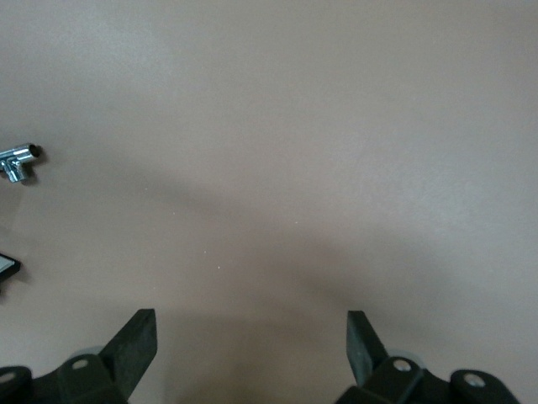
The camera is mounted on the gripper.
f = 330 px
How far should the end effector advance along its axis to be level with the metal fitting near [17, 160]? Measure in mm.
Around 201 mm to go.
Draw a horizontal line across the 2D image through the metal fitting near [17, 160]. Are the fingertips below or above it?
In the 2D image, the fingertips are below the metal fitting near [17, 160].
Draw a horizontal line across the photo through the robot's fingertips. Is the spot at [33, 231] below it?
No.
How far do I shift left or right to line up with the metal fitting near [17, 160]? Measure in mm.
My estimate is 271 mm to the left.
